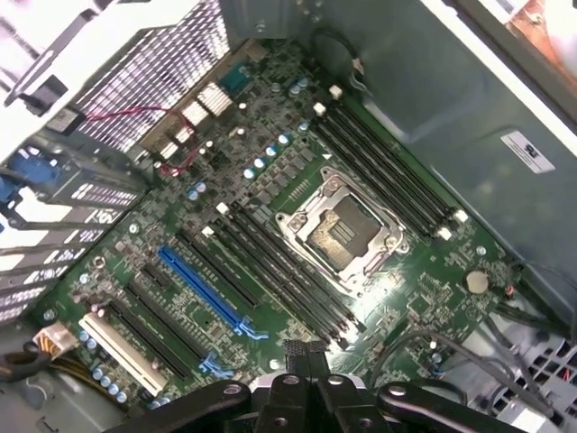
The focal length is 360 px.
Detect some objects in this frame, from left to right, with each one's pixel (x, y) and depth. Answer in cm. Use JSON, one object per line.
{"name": "black memory slot", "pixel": [118, 308], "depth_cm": 29.0}
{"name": "white PCI slot", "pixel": [132, 361], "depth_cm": 28.6}
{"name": "black expansion slot", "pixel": [158, 277], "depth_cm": 29.2}
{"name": "red wire", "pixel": [166, 169], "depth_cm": 30.5}
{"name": "black memory slot", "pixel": [168, 323], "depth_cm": 29.5}
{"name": "green computer motherboard", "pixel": [201, 278], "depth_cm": 30.2}
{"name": "black memory slot", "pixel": [226, 277], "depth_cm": 29.6}
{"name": "black memory slot", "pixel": [234, 244], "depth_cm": 30.5}
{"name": "blue expansion slot", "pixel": [241, 326], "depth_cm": 28.9}
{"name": "black memory slot", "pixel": [310, 278], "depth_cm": 30.2}
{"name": "black cable", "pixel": [331, 33], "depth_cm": 25.6}
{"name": "black memory slot", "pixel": [355, 161], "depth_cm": 31.2}
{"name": "black memory slot", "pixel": [381, 168], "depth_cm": 31.2}
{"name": "black memory slot", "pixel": [400, 167], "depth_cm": 30.8}
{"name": "black cable", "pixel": [422, 382], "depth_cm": 30.2}
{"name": "black cable", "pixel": [499, 336], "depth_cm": 32.8}
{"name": "black cable", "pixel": [517, 315], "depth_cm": 32.7}
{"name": "black cable", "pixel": [567, 280], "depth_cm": 27.8}

